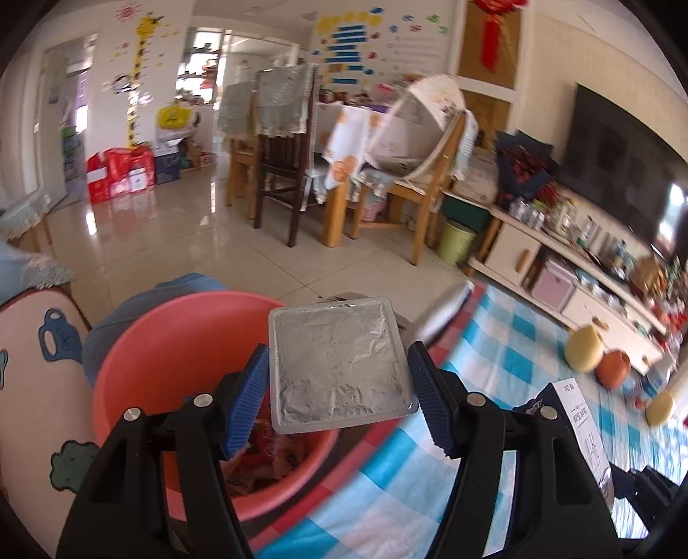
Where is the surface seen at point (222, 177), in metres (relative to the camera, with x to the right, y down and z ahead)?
(-1.261, -1.113, 2.479)

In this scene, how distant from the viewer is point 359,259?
4.632 ft

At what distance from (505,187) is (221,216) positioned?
5.925 ft

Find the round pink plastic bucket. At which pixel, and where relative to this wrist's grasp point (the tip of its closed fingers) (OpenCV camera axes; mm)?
[142, 353], offset (-192, 36, 66)

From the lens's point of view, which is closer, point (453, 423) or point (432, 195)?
point (453, 423)

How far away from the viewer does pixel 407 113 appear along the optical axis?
1.162 meters

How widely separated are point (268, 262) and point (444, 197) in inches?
42.96

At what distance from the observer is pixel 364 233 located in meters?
1.689

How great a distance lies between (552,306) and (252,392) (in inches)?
61.46

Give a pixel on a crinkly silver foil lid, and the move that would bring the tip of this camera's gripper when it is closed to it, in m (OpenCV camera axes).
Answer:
(340,366), offset (0.000, 0.003, -0.017)

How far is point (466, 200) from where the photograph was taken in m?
1.350

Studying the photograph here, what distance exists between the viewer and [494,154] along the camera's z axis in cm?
124.2

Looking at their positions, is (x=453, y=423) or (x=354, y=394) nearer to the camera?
(x=453, y=423)

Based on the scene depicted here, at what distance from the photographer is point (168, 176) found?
7.338 feet

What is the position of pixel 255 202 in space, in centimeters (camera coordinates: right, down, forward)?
(-50.3, -46.7, 146.1)

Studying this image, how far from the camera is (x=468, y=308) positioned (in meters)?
0.395

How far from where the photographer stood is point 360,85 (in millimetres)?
1745

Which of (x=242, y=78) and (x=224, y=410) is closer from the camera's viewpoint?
(x=224, y=410)

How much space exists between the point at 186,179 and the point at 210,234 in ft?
5.028
